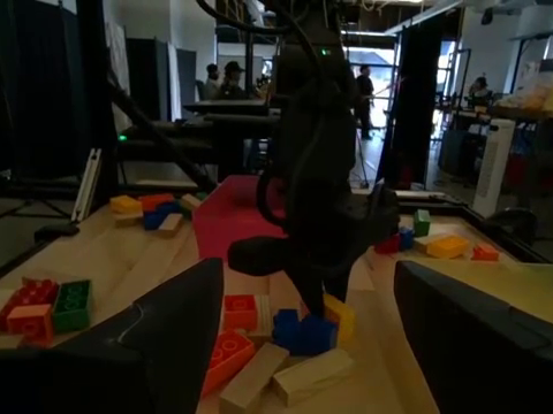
3D dist the spot at x=316, y=109 to the spot at x=498, y=271 = 11.6 in
lens-to-spot at x=498, y=271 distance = 16.4 in
depth of the spot at x=316, y=109 = 11.1 in
the spot at x=21, y=176 depth value = 31.7 in
